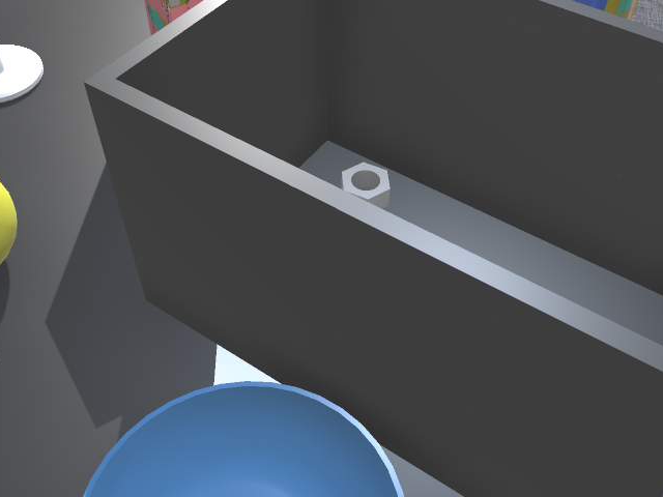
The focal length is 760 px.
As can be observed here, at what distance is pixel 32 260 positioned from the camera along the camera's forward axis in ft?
1.658

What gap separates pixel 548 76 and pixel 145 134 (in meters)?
0.229

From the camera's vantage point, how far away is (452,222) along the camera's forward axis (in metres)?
0.529

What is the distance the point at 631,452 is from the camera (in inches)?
11.66

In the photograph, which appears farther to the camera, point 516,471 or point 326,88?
point 326,88

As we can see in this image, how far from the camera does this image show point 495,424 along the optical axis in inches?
13.37

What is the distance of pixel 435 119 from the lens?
0.505 metres

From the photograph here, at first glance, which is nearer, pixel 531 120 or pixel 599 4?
pixel 531 120

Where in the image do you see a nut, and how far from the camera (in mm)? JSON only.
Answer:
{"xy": [369, 180], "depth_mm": 544}

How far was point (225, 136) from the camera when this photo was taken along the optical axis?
33.2cm

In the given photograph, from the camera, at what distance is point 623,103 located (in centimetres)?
41.8

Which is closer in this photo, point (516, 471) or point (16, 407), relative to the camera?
point (516, 471)

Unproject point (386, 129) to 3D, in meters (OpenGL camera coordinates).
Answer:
(0.039, 0.084, -0.538)

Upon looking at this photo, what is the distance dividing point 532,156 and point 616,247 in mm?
80

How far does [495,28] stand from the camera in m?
0.434

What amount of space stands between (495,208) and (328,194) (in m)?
0.244

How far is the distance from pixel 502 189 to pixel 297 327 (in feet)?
0.643

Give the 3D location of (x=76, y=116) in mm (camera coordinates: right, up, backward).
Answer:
(-201, 104, -602)
